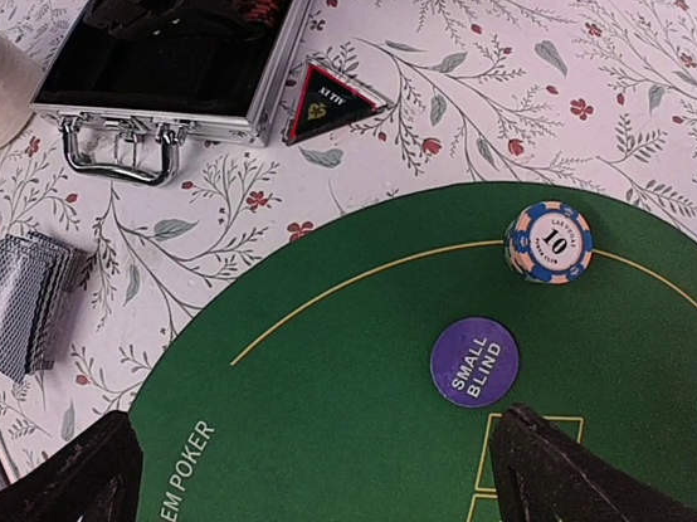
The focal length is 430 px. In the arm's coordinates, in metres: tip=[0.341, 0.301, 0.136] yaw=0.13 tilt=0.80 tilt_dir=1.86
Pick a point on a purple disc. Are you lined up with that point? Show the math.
Purple disc: at (474, 355)
Where the gripper would land if it went straight down: (357, 398)
Offset right in the picture ≈ 0.063 m
Offset up in the picture ≈ 0.018 m
Picture right, in the arm's axes = (cos(yaw), sin(yaw)) = (cos(0.13), sin(0.13)) = (0.992, 0.130)
Picture up, in the arm's axes = (-sin(yaw), cos(yaw)) = (-0.130, 0.992)
Move = offset right * picture right + offset up * picture up = 0.063 * (0.992, 0.130) + 0.018 * (-0.130, 0.992) = (0.060, 0.026) m
Goal = tip + move = (0.341, 0.301) + (0.060, 0.026) = (0.401, 0.327) m
Distance to move = sqrt(0.060^2 + 0.026^2) = 0.065 m
Lined up (within 0.02 m)? 0.065 >= 0.02, so no
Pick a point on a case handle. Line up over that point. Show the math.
Case handle: at (170, 137)
Where the gripper would land if it went straight down: (357, 398)
Offset right in the picture ≈ -0.103 m
Offset up in the picture ≈ 0.152 m
Picture right, in the arm's axes = (cos(yaw), sin(yaw)) = (cos(0.13), sin(0.13)) = (0.992, 0.130)
Picture up, in the arm's axes = (-sin(yaw), cos(yaw)) = (-0.130, 0.992)
Move = offset right * picture right + offset up * picture up = -0.103 * (0.992, 0.130) + 0.152 * (-0.130, 0.992) = (-0.122, 0.137) m
Goal = tip + move = (0.341, 0.301) + (-0.122, 0.137) = (0.219, 0.438) m
Distance to move = sqrt((-0.122)^2 + 0.137^2) = 0.183 m
Lined up to begin with (within 0.02 m)? 0.183 >= 0.02, so no
